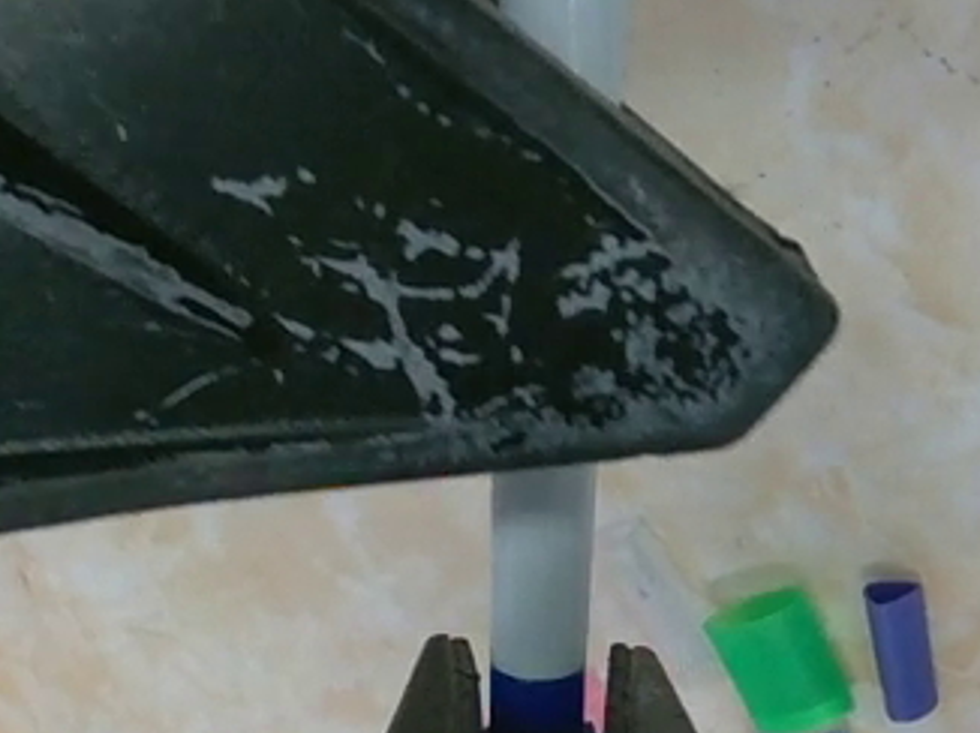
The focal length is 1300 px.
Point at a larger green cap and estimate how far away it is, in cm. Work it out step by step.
Position in the image: (774, 641)
Endpoints: (752, 599), (810, 728)
Size in the image = √((810 - 752)² + (728 - 599)²) = 141 px
Actual size ≈ 3.2 cm
Depth = focal length × actual size / size in the image = 1300 × 3.2 / 141 = 29.5 cm
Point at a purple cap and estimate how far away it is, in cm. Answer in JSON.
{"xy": [897, 602], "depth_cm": 27.8}
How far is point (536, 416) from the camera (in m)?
0.083
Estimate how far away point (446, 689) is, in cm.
12.5
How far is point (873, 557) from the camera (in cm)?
28.6
